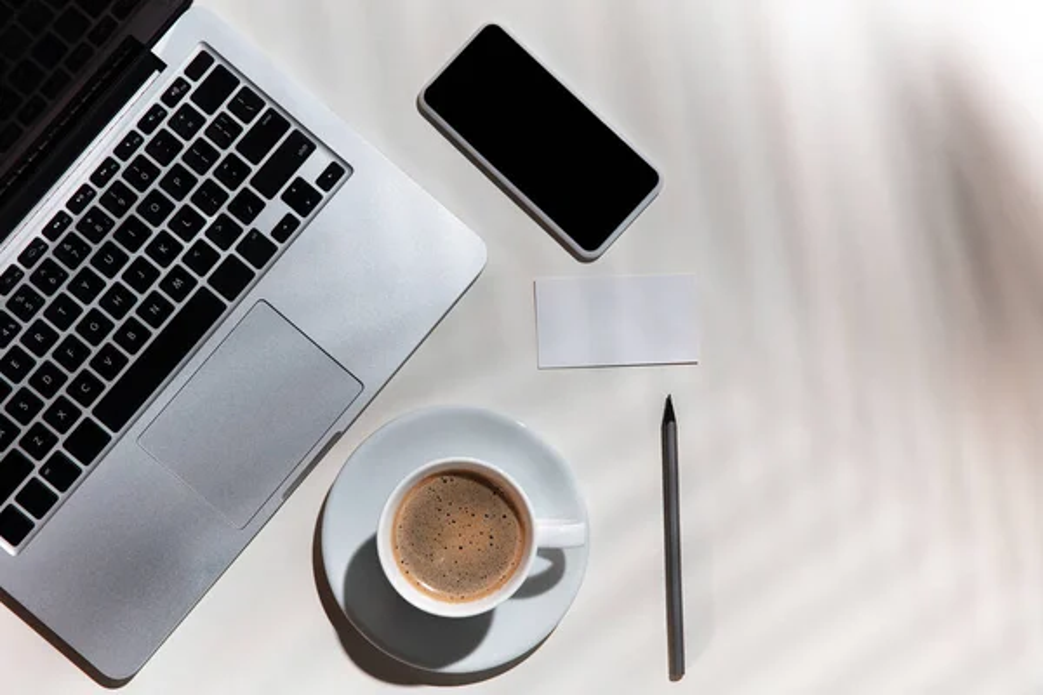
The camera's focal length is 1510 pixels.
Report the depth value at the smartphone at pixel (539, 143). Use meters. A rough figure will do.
0.85
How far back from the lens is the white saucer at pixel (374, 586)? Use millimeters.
831
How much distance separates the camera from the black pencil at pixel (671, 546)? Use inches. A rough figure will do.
33
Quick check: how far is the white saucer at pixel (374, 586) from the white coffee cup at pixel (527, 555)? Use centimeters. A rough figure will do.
9
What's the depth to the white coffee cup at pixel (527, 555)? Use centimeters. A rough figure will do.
79
